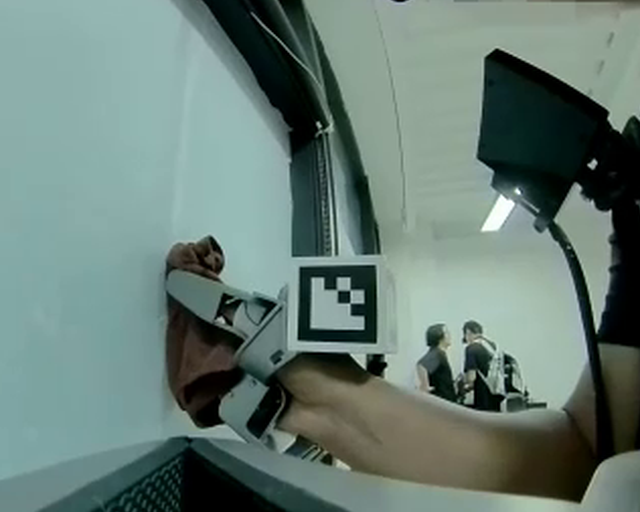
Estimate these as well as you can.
> Does the cloth at (193, 371) fall at a range of less than 40 cm from the camera? Answer in JSON.
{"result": true}
> Is pixel (219, 92) or is pixel (82, 379) the farther one from the camera? Answer in JSON.
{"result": "pixel (219, 92)"}
> What depth does the camera see pixel (258, 132) at in cm? Answer in JSON.
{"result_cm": 60.2}
